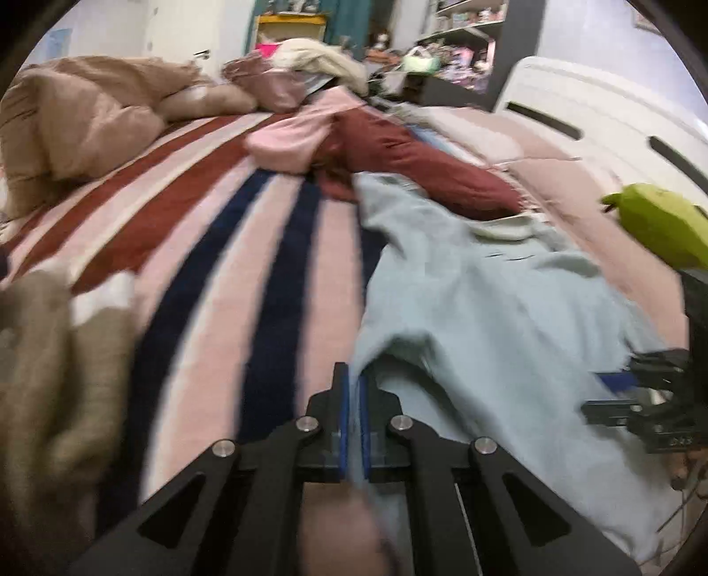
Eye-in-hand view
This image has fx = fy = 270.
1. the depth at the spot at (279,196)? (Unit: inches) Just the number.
11.0
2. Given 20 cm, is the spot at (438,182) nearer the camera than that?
no
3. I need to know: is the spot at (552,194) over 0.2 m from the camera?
yes
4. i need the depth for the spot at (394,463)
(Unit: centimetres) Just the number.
6.3
